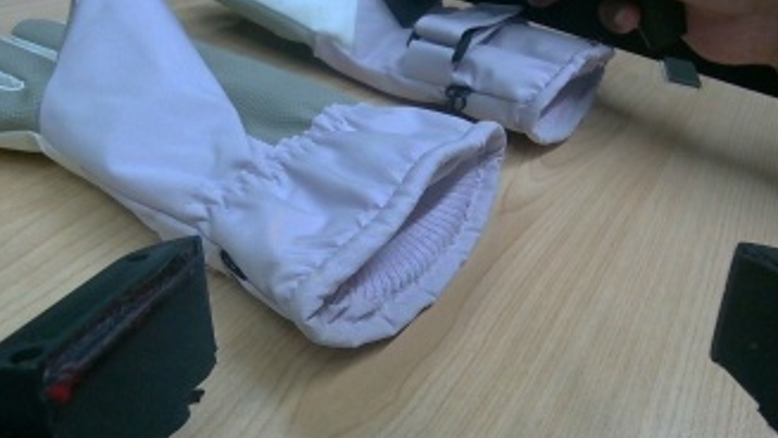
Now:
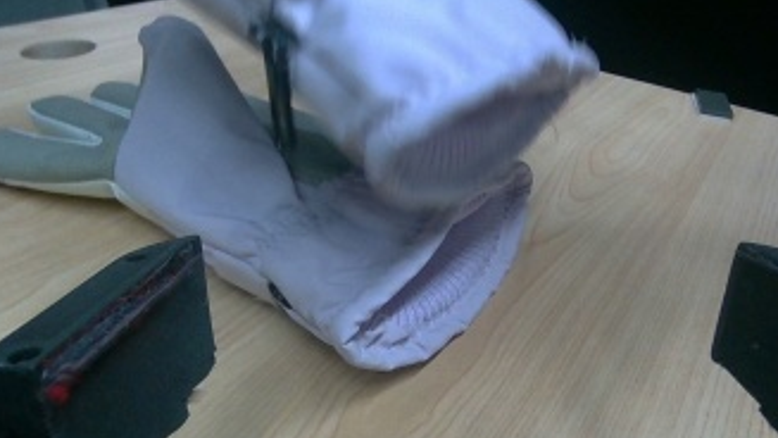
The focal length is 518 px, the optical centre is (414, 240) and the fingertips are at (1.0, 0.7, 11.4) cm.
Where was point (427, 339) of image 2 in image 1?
[394, 312]
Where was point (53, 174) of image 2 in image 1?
out of view
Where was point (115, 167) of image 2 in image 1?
[40, 117]
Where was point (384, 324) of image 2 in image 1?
[349, 298]
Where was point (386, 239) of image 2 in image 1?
[351, 203]
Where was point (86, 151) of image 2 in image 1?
[5, 97]
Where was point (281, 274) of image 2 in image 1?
[234, 242]
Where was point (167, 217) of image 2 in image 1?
[103, 176]
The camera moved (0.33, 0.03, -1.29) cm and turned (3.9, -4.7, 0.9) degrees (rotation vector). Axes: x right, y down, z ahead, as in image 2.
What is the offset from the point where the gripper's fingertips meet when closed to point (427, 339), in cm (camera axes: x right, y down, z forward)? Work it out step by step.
Same point in image 1: (394, 312)
Lens distortion: small, but the shift is too small to rely on once the turn is undone
Estimated depth ~ 16.7 cm
Right of the camera = (x - centre x) * depth / focal length = (427 - 414) * 16.7 / 518 = 0.4 cm
Down from the camera = (y - centre y) * depth / focal length = (339 - 240) * 16.7 / 518 = 3.2 cm
Offset = (right, down, depth) - fingertips = (0.4, 3.2, 16.7) - (1.0, 0.7, 11.4) = (-0.6, 2.5, 5.3) cm
Between the fingers? no
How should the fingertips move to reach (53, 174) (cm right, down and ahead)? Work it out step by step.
Same point in image 1: out of view, so can't triangulate
Estimated depth ~ 22.0 cm
Right of the camera ~ -15.5 cm
Down from the camera ~ -2.8 cm
Offset = (right, down, depth) - fingertips = (-15.5, -2.8, 22.0) - (1.0, 0.7, 11.4) = (-16.5, -3.5, 10.6) cm
Between the fingers? no
